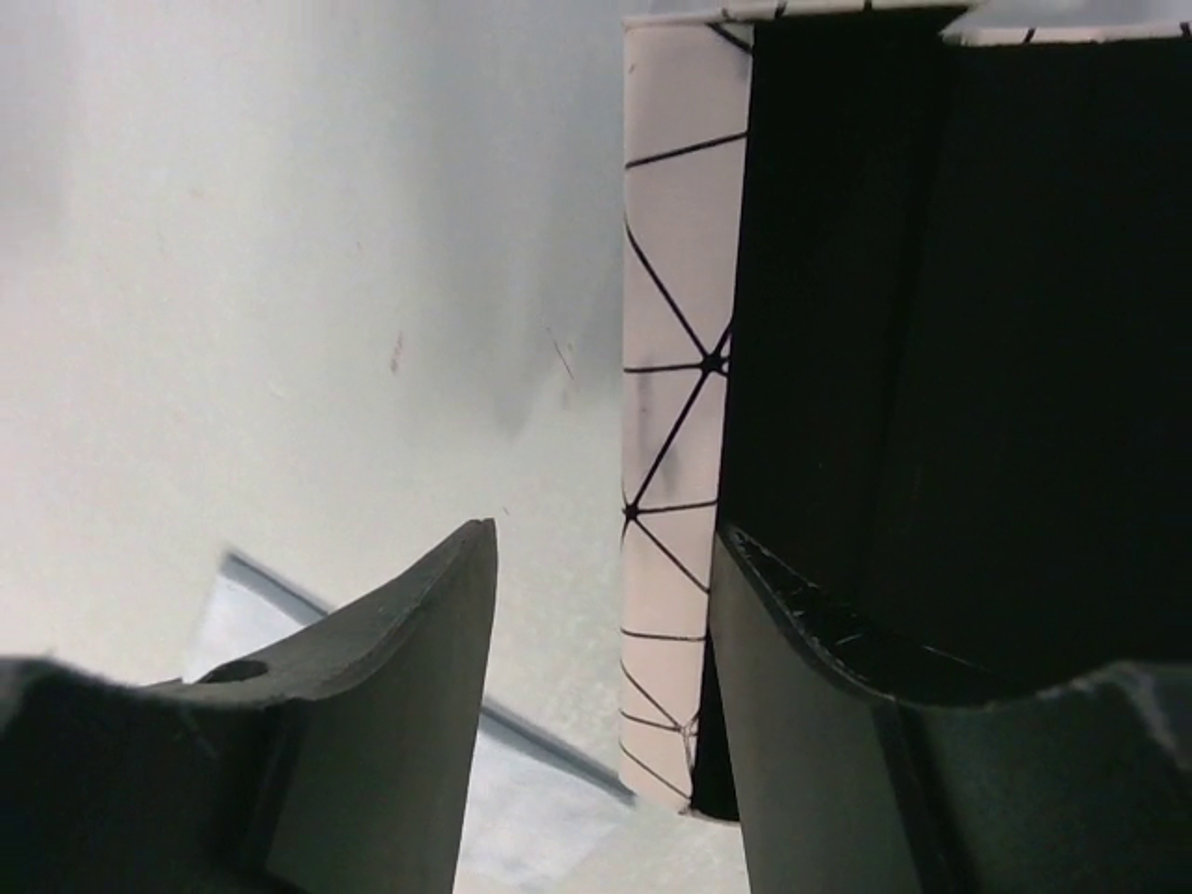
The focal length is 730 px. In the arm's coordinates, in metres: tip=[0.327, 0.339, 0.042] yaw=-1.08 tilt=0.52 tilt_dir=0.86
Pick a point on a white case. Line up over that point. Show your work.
White case: pixel (669, 373)
Going straight down, the gripper lands at: (620, 484)
Gap right in the image: about 0.014 m
Gap up in the image: about 0.038 m
Image right, in the arm's axes = (cos(yaw), sin(yaw)) = (cos(-1.08), sin(-1.08)) = (0.471, -0.882)
Image up, in the arm's axes = (-sin(yaw), cos(yaw)) = (0.882, 0.471)
Move = gap right * image right + gap up * image up = 0.014 * (0.471, -0.882) + 0.038 * (0.882, 0.471) = (0.040, 0.006) m
New position = tip + move = (0.327, 0.339) + (0.040, 0.006) = (0.367, 0.345) m
Distance to move = sqrt(0.040^2 + 0.006^2) = 0.040 m
Lined up to begin with (within 0.02 m)? 0.040 >= 0.02, so no
